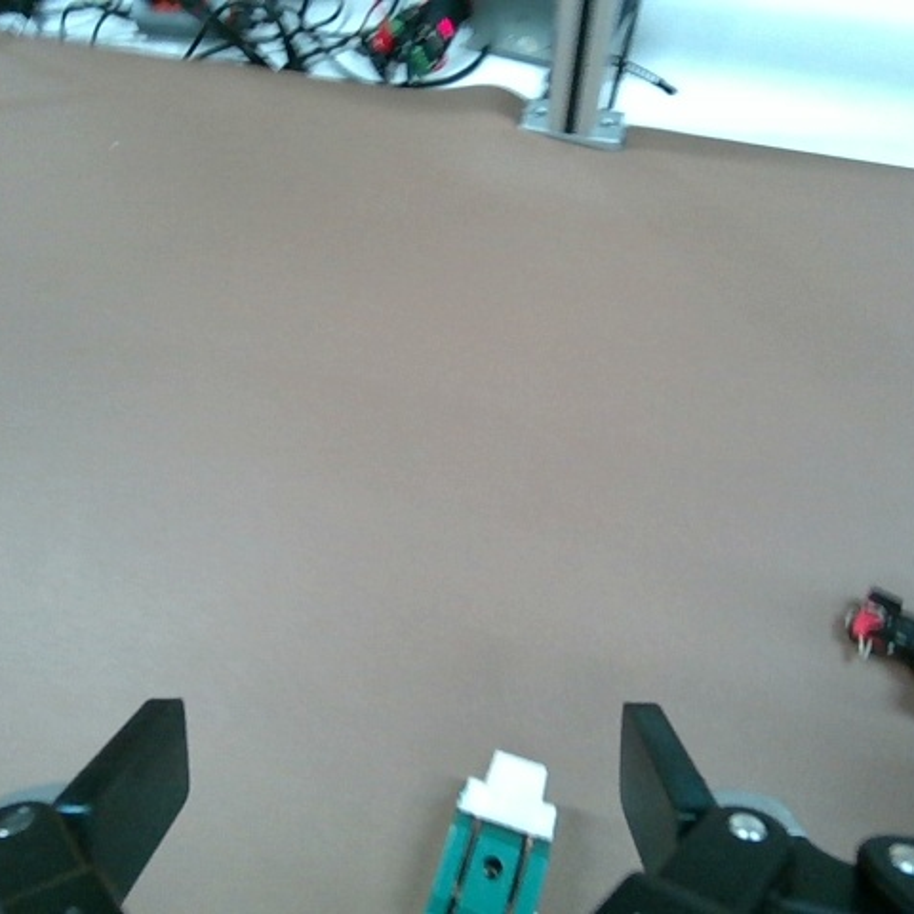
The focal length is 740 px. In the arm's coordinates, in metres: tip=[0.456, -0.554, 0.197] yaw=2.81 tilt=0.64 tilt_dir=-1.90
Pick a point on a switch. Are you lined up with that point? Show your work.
Switch: pixel (494, 855)
Going straight down, the gripper lands at: (432, 834)
Error right in the picture ≈ 0.026 m
Error up in the picture ≈ -0.012 m
Picture right, in the arm's axes = (cos(yaw), sin(yaw)) = (cos(2.81), sin(2.81)) = (-0.946, 0.326)
Picture up, in the arm's axes = (-sin(yaw), cos(yaw)) = (-0.326, -0.946)
Move = error right * picture right + error up * picture up = 0.026 * (-0.946, 0.326) + (-0.012) * (-0.326, -0.946) = (-0.021, 0.020) m
New position = tip + move = (0.456, -0.554) + (-0.021, 0.020) = (0.435, -0.534) m
Distance to move = sqrt((-0.021)^2 + 0.020^2) = 0.029 m
Lined up (within 0.02 m)? 0.029 >= 0.02, so no
